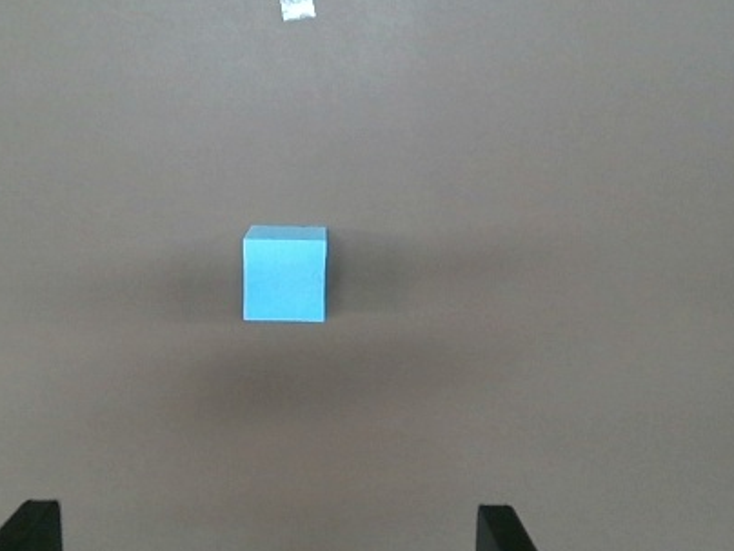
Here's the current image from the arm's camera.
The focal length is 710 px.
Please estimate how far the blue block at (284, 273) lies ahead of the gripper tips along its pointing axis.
That'd be 350 mm.

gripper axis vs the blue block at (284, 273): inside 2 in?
Yes.

